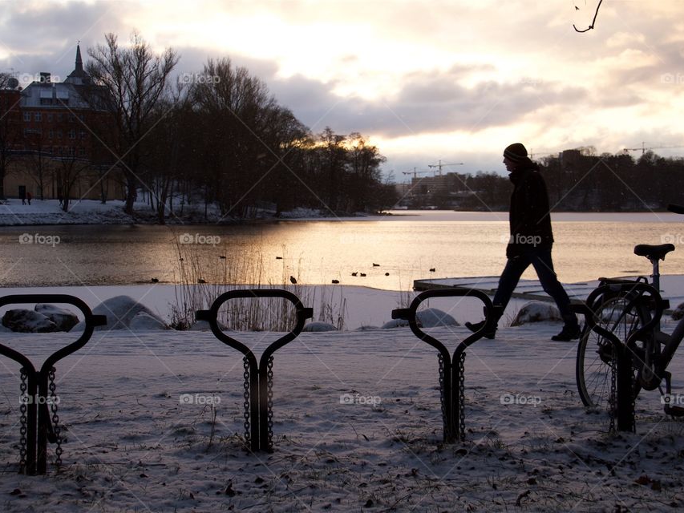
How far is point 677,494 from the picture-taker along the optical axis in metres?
3.46

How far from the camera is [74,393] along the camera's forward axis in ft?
17.6

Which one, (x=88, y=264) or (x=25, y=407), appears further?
(x=88, y=264)

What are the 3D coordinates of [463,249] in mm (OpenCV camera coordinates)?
(5228, -294, 31340)

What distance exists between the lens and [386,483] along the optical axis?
3.57 m

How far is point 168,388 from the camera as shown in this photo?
5.53 m

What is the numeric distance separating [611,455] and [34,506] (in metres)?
2.96

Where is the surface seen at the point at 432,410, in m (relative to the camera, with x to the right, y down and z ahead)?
(0.61, 1.04, 4.91)

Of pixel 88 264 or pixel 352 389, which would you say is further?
pixel 88 264

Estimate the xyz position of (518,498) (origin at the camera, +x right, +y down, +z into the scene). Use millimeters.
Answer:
(815, 1120, 3350)

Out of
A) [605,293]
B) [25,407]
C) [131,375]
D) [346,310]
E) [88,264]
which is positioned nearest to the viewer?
[25,407]

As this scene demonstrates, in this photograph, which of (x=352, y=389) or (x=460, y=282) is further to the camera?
(x=460, y=282)

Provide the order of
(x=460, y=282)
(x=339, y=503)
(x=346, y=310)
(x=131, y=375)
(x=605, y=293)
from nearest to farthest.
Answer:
(x=339, y=503) < (x=605, y=293) < (x=131, y=375) < (x=346, y=310) < (x=460, y=282)

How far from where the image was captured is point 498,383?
5.76 meters

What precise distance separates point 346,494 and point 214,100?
219 feet

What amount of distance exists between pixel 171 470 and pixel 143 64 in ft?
203

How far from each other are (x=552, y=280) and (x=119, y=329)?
5330mm

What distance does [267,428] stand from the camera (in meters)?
4.04

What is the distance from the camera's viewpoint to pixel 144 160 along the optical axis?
212ft

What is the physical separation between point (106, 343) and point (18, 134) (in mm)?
73414

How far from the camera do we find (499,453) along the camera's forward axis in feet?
13.2

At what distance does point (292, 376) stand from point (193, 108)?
210 feet

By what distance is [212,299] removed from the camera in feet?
36.7
